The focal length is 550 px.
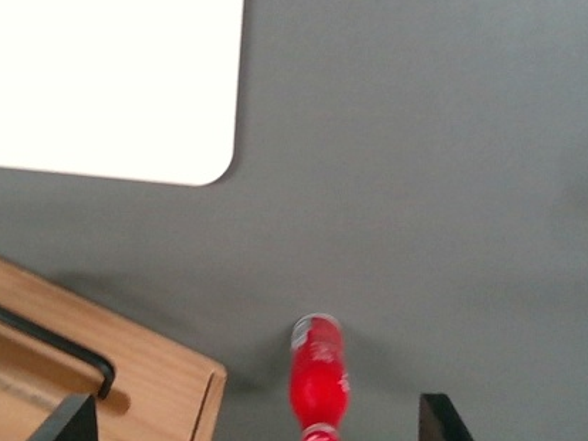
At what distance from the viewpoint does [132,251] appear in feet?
1.816

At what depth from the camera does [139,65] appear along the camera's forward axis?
49.7 centimetres

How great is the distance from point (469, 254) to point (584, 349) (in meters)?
0.172

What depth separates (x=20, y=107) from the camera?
50.9 cm

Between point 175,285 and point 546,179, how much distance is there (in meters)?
0.382

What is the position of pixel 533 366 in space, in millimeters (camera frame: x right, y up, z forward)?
(257, -158, 590)

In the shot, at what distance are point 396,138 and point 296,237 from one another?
0.138m

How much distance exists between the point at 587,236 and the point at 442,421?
19.65 inches

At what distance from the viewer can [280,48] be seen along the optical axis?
1.621 feet

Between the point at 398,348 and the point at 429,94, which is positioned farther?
the point at 398,348

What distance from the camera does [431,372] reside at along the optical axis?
593mm

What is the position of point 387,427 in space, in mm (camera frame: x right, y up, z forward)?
(104, -233, 614)

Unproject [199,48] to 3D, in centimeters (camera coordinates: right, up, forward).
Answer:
(-8.6, 15.5, 49.2)

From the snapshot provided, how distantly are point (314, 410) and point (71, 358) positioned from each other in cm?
21.3

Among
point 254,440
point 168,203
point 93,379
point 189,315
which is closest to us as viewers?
point 93,379

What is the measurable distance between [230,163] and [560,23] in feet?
1.063

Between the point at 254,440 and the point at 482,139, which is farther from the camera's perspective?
the point at 254,440

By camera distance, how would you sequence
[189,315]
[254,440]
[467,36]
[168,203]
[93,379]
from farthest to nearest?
1. [254,440]
2. [189,315]
3. [168,203]
4. [467,36]
5. [93,379]

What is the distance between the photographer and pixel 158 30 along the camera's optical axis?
19.20 inches

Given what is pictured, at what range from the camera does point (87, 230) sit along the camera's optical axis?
0.547m

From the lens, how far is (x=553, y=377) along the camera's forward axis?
1.950 ft

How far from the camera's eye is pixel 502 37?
49.0 centimetres

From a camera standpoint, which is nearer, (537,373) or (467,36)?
(467,36)
